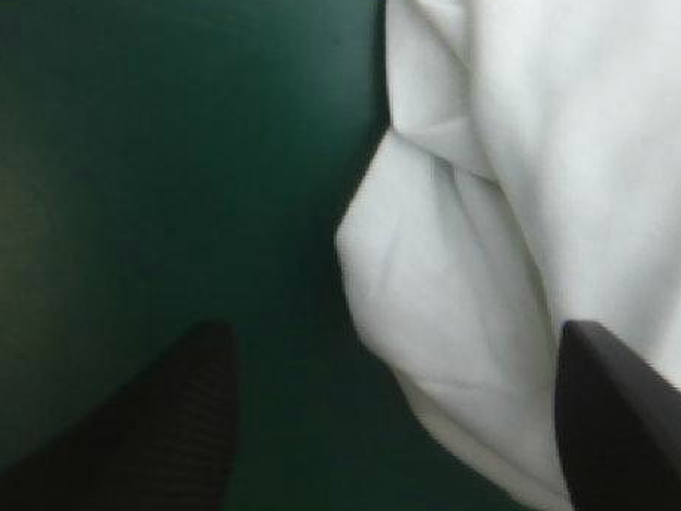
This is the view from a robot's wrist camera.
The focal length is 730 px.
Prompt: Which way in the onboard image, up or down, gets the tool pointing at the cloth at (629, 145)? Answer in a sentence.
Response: The answer is up.

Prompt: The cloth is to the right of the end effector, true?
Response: yes

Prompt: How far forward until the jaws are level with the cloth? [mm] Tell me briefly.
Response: Approximately 29 millimetres.

